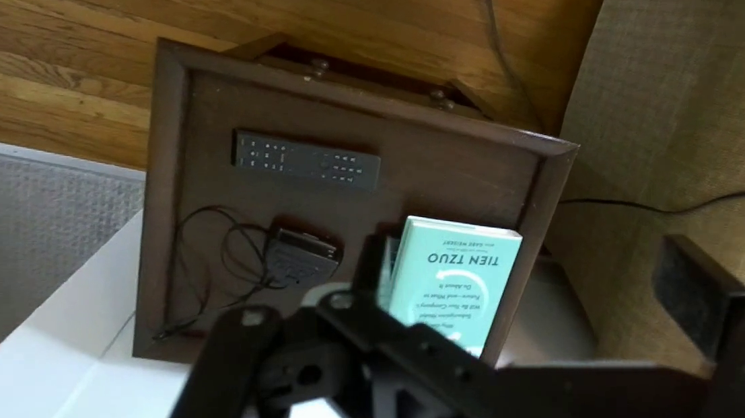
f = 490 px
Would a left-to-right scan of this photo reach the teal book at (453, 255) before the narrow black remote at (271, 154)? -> no
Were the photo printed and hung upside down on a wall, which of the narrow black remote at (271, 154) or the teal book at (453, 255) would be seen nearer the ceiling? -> the teal book
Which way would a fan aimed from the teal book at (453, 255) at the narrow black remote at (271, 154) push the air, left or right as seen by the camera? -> left
